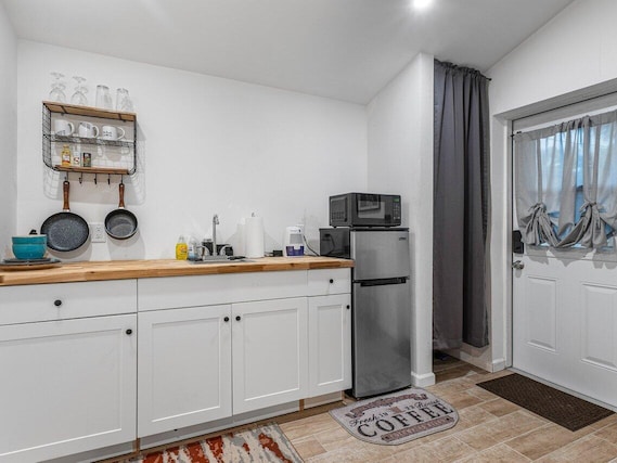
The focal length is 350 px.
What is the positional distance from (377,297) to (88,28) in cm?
251

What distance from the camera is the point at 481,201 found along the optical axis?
2895 mm

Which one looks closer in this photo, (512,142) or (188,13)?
(188,13)

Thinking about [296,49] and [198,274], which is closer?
[198,274]

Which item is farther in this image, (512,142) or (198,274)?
(512,142)

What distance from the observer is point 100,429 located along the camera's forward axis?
170 centimetres

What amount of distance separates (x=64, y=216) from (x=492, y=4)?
3119mm

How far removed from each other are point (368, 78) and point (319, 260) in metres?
1.61

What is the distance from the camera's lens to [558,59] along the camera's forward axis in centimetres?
250

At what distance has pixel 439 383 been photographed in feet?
8.94

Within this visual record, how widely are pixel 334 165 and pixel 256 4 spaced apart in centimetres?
139

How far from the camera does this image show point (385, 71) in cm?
282

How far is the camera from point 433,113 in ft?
8.77

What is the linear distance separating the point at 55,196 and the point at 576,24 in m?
3.61

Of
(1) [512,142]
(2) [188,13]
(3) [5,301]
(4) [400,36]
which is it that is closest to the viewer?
(3) [5,301]

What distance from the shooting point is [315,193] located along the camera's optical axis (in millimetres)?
3008

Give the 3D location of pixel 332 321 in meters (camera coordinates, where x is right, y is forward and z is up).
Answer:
(0.16, 2.34, -0.60)

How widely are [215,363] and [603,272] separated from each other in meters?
2.61

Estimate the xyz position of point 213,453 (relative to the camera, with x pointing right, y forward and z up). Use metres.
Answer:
(-0.51, 1.84, -1.19)

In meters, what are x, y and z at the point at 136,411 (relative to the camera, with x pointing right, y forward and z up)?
(-0.90, 1.78, -0.94)

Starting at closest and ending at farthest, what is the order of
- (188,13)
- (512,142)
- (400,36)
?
(188,13) → (400,36) → (512,142)

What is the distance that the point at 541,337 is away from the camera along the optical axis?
9.21 feet

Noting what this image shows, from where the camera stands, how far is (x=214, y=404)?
6.44ft
